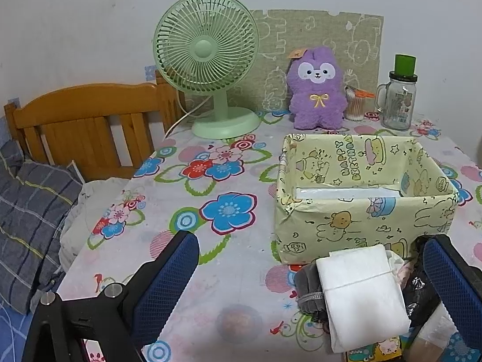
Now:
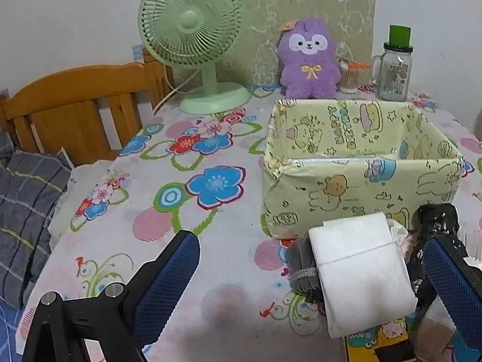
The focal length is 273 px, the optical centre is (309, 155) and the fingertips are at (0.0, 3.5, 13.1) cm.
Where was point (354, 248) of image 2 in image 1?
[356, 276]
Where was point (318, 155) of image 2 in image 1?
[324, 185]
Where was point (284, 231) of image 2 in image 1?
[294, 258]
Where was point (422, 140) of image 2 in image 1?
[422, 174]
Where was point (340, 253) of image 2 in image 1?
[343, 281]
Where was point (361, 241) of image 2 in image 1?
[362, 270]
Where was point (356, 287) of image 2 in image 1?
[357, 309]
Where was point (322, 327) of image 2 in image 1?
[326, 343]
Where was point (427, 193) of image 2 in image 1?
[424, 225]
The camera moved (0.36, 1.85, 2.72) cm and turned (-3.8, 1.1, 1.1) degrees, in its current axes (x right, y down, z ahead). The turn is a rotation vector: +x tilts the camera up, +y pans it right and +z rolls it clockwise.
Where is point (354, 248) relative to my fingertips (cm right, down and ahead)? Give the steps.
Same point in image 1: (356, 276)
Lens distortion: too large to triangulate
Estimated depth ≈ 19.7 cm
Right of the camera ≈ 3.4 cm
Down from the camera ≈ 7.1 cm
From the fingertips = (right, down, depth) − fingertips = (3.4, 7.1, 19.7) − (0.0, 3.5, 13.1) = (3.4, 3.6, 6.6) cm
Would the fingertips close on that exact spot? no
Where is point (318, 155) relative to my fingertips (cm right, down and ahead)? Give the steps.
Same point in image 1: (324, 185)
Lens distortion: small
With the camera's turn undone = (324, 185) rotated by (3.8, -1.1, -1.1) degrees = (319, 167)
Shift in y = 167 − 155 = 12 px
Pixels from centre = 167 − 155 = 12 px
Depth = (focal length × move down − pixels from centre × move ahead) ÷ shift = (273 × 1.85 − 12 × 2.72) ÷ 12 = (505.05 − 32.64) ÷ 12 = 472.41 ÷ 12 = 39.4 cm
Right of the camera = (x − centre x) × depth ÷ focal length = (318 − 309) × 39.4 ÷ 273 = 1.3 cm
Down from the camera = (y − centre y) × depth ÷ focal length = (155 − 155) × 39.4 ÷ 273 = 0.0 cm
From the fingertips = (right, down, depth) − fingertips = (1.3, 0.0, 39.4) − (0.0, 3.5, 13.1) = (1.3, -3.5, 26.3) cm
Would the fingertips close on that exact spot? no
